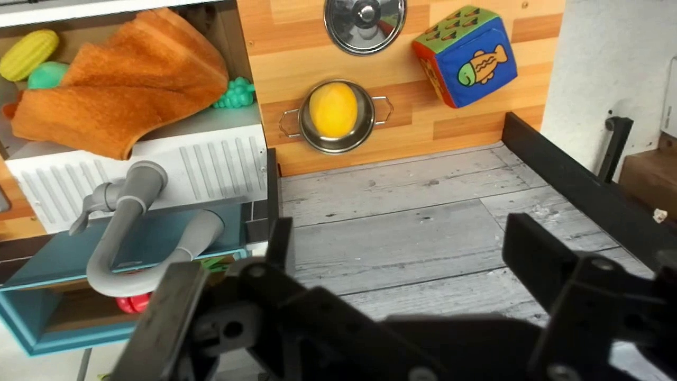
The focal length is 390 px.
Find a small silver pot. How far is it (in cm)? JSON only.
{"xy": [332, 146], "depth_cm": 50.9}
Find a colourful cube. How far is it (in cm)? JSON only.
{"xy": [461, 48], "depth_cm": 40.6}
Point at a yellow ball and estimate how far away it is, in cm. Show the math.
Pixel: (332, 98)
Edge pixels: (333, 82), (333, 137)
Apparent size = 137 - 82 = 55 px
Real size ≈ 6.7 cm
Distance = focal length · real size / apparent size = 390 · 6.7 / 55 = 47.5 cm
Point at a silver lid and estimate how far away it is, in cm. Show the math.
Pixel: (363, 21)
Edge pixels: (326, 27), (401, 27)
Apparent size = 401 - 326 = 75 px
Real size ≈ 9.1 cm
Distance = focal length · real size / apparent size = 390 · 9.1 / 75 = 47.3 cm
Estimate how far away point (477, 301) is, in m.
0.334
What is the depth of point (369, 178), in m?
0.521
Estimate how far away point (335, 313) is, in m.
0.088
